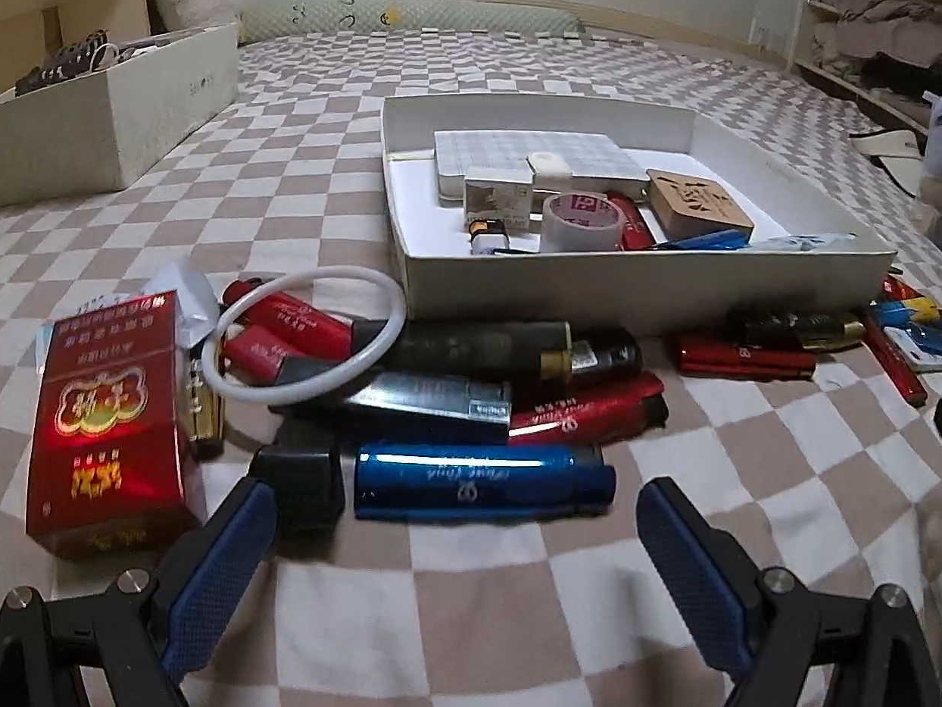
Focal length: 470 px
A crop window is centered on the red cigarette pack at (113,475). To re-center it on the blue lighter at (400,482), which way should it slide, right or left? right
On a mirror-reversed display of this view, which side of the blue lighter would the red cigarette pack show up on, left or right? right
